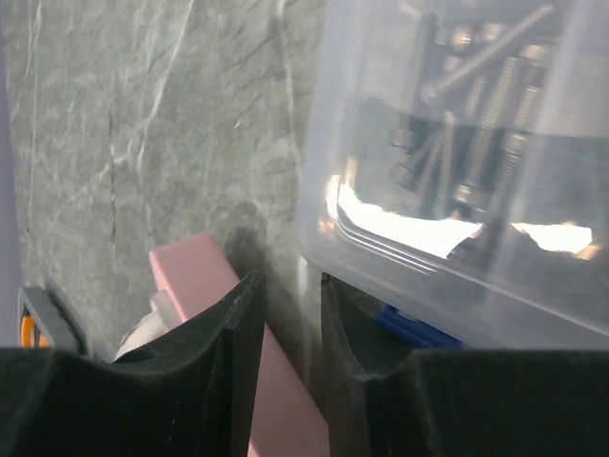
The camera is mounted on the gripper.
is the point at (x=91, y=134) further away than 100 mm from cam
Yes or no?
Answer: yes
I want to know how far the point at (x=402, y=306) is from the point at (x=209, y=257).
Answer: Looks like 8.0 cm.
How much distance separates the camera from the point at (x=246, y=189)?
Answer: 18.5 cm, roughly.
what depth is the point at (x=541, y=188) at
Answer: 10.4 cm.
